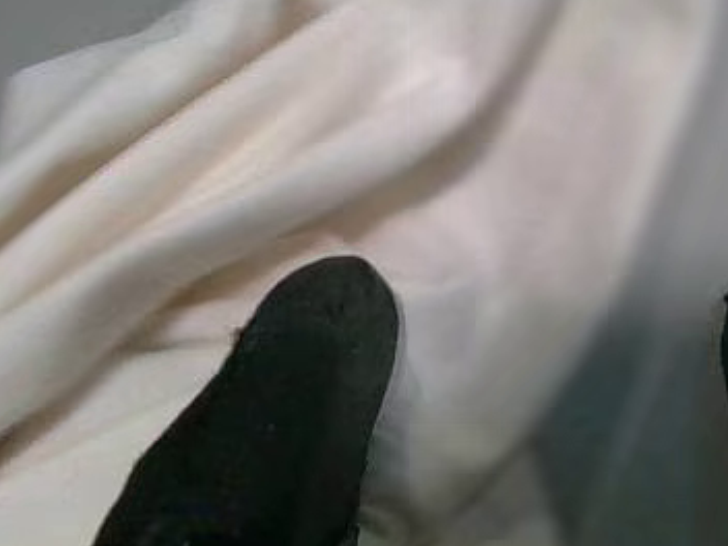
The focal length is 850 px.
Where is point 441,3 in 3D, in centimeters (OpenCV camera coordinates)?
(1.1, -3.9, 12.1)

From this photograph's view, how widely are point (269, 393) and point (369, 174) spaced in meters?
0.05

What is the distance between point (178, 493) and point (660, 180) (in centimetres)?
8.3

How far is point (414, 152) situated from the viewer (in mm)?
115

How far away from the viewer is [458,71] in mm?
117

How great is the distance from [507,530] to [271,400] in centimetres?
4.8

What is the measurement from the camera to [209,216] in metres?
0.11

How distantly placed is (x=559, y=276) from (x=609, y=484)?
0.03 meters

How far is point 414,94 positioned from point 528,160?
0.061ft

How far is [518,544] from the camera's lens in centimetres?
10.5

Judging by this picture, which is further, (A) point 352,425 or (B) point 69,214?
(B) point 69,214

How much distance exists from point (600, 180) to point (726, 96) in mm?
27

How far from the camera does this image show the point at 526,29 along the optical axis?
0.12m

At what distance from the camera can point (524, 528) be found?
0.346 feet

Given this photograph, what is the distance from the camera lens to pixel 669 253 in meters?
0.12

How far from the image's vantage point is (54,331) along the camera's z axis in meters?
0.11

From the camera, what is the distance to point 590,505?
4.07 inches

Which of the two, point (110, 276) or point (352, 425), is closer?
point (352, 425)

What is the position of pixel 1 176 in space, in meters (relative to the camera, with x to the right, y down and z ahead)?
(-0.053, -0.014, 0.131)

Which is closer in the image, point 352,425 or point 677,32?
point 352,425

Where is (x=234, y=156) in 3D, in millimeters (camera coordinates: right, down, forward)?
(-18, -16, 121)
